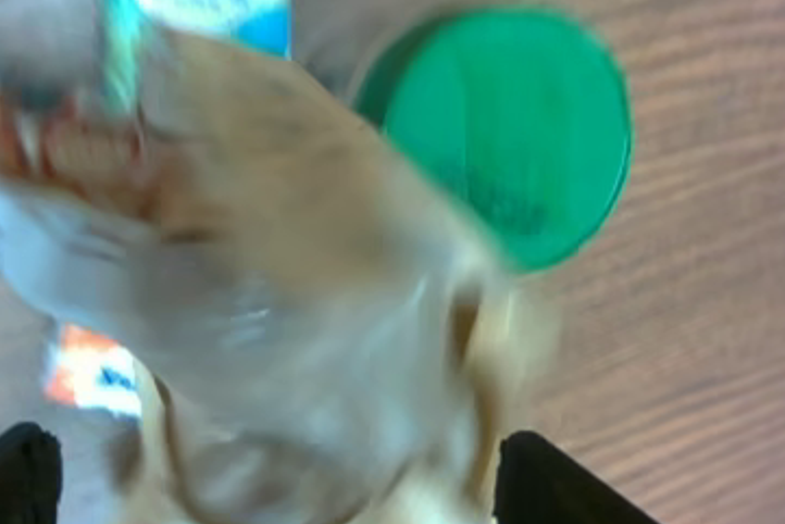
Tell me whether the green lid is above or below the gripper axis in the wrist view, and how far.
Up: 27 mm.
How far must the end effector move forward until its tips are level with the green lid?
87 mm.
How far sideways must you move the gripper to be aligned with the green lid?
Right: 44 mm.
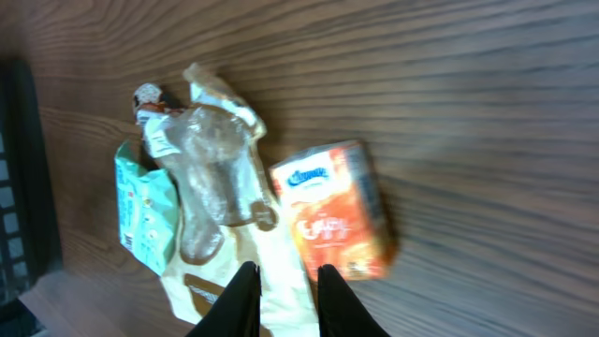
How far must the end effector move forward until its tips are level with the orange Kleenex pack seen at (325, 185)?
77 mm.
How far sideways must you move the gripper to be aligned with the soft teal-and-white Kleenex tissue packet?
Left: 124 mm.
